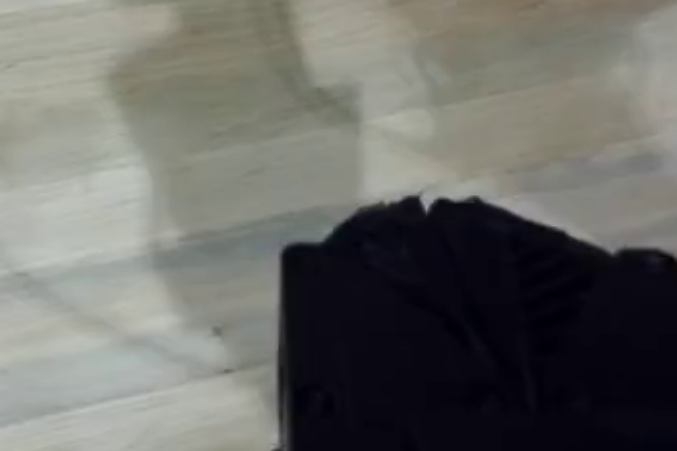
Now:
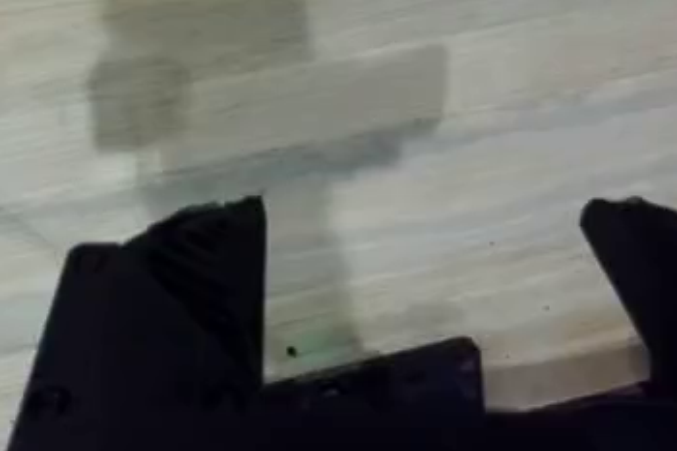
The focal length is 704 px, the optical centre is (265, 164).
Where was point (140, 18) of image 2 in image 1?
[161, 91]
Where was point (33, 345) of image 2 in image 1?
[54, 409]
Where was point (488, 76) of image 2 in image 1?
[493, 141]
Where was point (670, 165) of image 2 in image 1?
[674, 224]
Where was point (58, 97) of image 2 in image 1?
[85, 166]
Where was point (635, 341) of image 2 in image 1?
hidden
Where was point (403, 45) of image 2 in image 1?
[410, 113]
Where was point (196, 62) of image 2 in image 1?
[214, 132]
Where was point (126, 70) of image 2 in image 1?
[148, 140]
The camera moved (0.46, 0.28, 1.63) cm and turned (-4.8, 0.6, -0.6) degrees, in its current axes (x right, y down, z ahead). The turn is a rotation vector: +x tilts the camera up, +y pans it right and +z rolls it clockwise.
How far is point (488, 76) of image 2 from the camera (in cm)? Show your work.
In image 1: (493, 141)
Lens distortion: small
With the camera's turn undone = (493, 141) rotated by (4.8, -0.6, 0.6) degrees = (487, 84)
Parallax in y = 84 - 76 = 8 px, too small to triangulate
Depth ≈ 40.6 cm
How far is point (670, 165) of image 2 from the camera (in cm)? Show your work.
In image 1: (674, 224)
Lens distortion: small
With the camera's turn undone = (674, 224) rotated by (4.8, -0.6, 0.6) degrees = (662, 169)
Parallax in x = 662 - 670 = -8 px, too small to triangulate
Depth ≈ 44.5 cm
